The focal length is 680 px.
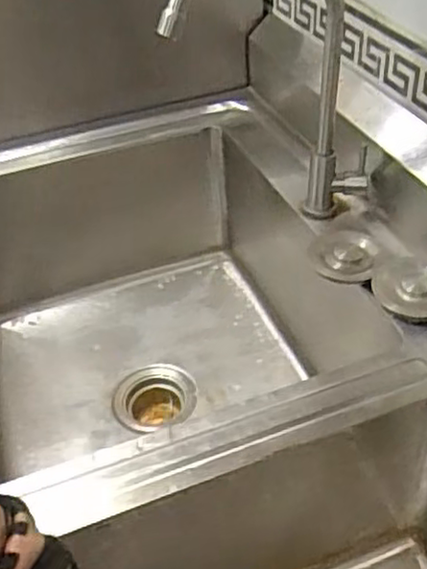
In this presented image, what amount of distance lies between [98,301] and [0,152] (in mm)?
269

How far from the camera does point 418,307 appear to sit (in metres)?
0.663

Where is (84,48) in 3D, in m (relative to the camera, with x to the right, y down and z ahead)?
(-0.189, -0.347, 0.988)

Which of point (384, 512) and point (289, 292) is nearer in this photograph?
point (384, 512)

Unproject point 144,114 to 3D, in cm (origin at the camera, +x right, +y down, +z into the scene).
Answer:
(-10.4, -25.5, 101.4)

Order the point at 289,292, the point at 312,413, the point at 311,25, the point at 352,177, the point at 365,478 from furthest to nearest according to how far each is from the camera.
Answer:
the point at 289,292 > the point at 311,25 > the point at 352,177 > the point at 365,478 > the point at 312,413

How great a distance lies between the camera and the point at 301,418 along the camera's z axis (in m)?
0.575

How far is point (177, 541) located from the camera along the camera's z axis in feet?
1.973

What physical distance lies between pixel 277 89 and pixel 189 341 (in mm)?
406

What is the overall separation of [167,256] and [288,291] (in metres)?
0.211

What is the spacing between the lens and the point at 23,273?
102.7 centimetres

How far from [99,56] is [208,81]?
0.568 feet

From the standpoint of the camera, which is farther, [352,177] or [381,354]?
[352,177]

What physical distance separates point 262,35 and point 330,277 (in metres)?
0.460

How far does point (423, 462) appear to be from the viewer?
25.64 inches

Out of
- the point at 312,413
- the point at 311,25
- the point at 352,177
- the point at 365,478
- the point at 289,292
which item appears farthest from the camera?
the point at 289,292

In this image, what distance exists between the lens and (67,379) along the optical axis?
0.961 metres

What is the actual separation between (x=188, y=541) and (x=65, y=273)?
55.7 centimetres

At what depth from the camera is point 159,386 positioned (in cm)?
94.9

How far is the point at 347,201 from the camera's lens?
2.606 ft

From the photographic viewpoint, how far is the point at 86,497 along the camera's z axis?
0.536 metres

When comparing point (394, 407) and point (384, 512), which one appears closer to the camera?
point (394, 407)

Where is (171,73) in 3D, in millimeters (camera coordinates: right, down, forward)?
(-64, -322, 1026)
